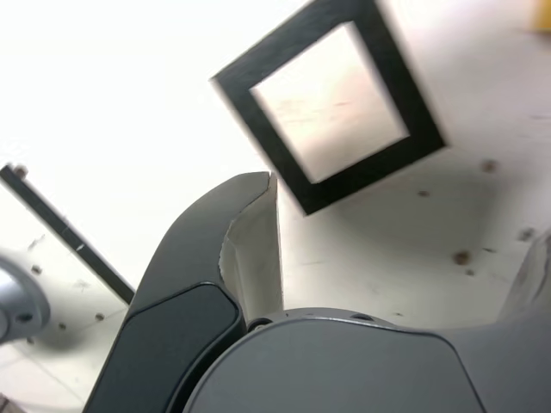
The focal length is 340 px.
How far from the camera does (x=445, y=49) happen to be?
0.558 ft

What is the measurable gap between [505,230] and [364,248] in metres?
0.087

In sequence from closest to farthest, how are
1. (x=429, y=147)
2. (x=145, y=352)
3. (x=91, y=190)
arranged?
(x=145, y=352)
(x=429, y=147)
(x=91, y=190)

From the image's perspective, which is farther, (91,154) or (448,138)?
(91,154)

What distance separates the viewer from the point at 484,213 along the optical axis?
0.678 feet

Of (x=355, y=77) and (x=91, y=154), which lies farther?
(x=91, y=154)

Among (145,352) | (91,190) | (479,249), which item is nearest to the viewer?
(145,352)

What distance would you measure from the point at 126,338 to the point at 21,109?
23.5 centimetres

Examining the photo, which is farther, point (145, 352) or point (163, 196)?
point (163, 196)

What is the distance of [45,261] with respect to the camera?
0.965 ft

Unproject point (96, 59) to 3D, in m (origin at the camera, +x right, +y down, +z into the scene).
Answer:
(-0.107, -0.090, 0.203)

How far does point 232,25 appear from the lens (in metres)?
0.181

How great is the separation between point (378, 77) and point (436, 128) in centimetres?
4.4

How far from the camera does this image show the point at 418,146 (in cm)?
19.5

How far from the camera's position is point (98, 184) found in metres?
0.246

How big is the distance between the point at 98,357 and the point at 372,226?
0.313 m

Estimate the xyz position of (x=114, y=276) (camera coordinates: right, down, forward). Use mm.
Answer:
(-137, 60, 287)

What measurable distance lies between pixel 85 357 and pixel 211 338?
369mm

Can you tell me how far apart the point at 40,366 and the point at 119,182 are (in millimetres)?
283

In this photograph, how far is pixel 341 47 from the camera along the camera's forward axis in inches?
6.99

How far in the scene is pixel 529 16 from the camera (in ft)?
0.519

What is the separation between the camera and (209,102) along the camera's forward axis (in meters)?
0.203

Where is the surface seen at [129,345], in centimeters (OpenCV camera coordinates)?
(-2.8, 2.7, 6.4)
